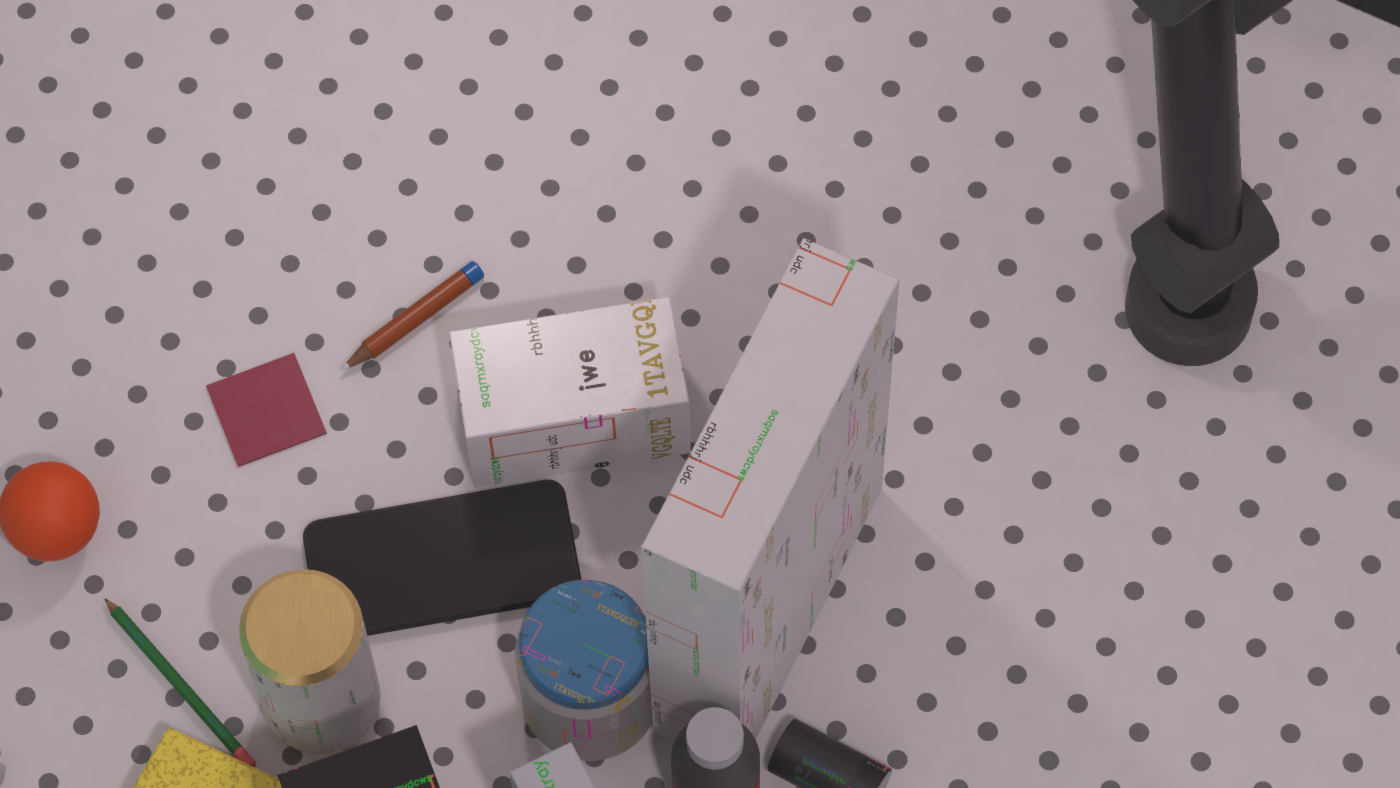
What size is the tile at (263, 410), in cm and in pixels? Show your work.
Actual span: about 5.4 cm
Edge pixels: (222, 426), (310, 393)
Span in pixels = sqrt((310 - 222)^2 + (426 - 393)^2) = 94 px
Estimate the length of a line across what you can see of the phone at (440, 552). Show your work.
Actual span: about 7.4 cm
Edge pixels: (431, 499), (452, 620)
Span in pixels = sqrt((452 - 431)^2 + (620 - 499)^2) = 123 px
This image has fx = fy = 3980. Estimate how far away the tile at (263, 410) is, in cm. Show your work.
Distance from the camera = focal length * actual span / span in pixels = 3980 * 5.4 / 94 = 228.6 cm
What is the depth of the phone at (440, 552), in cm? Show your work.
Distance from the camera = focal length * actual span / span in pixels = 3980 * 7.4 / 123 = 239.4 cm
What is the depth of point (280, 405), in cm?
230.3
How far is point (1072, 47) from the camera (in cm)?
239.5
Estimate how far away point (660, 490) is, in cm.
228.2
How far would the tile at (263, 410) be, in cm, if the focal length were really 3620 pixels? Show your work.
Distance from the camera = focal length * actual span / span in pixels = 3620 * 5.4 / 94 = 208.0 cm
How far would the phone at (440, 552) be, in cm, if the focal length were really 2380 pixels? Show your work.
Distance from the camera = focal length * actual span / span in pixels = 2380 * 7.4 / 123 = 143.2 cm
